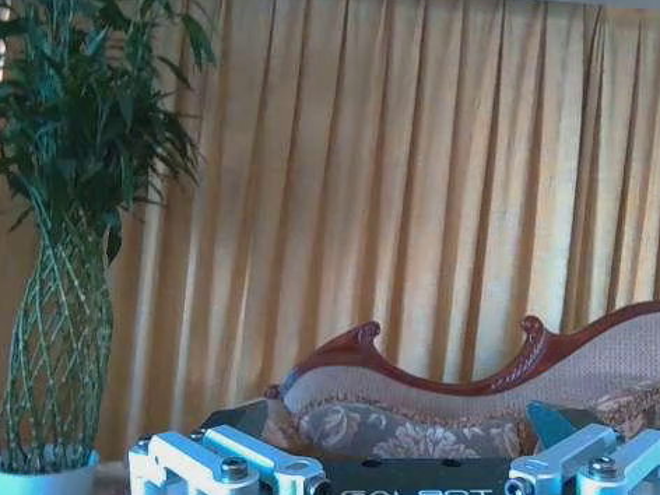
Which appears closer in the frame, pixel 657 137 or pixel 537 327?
pixel 537 327

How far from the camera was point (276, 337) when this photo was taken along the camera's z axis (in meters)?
2.502

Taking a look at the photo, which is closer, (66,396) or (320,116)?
(66,396)

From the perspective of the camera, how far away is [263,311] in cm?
251.4

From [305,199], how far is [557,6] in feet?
4.621

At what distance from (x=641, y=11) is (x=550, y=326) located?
1472 mm

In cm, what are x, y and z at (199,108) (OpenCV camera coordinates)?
(-58.7, -62.6, 258.4)

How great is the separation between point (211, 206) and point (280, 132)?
45.7cm

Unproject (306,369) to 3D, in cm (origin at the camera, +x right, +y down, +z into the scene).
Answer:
(-7.9, 42.7, 190.5)

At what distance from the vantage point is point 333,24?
8.340 ft

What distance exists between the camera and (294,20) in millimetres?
2562

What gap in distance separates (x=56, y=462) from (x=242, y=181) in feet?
4.384

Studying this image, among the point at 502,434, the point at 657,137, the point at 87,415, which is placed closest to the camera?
the point at 502,434

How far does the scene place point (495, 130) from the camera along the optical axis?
95.88 inches

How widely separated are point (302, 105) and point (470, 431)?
1603mm

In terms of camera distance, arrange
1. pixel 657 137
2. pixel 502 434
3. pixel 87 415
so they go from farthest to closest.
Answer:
pixel 657 137 → pixel 87 415 → pixel 502 434

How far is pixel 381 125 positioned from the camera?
2495mm

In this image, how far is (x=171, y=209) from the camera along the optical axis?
2577mm

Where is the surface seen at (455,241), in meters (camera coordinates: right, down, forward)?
(0.559, -0.027, 2.426)

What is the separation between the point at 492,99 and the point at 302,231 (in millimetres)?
1031

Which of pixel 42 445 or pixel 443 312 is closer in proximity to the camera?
pixel 42 445

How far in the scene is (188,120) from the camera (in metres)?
2.575

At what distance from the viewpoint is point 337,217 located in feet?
8.181
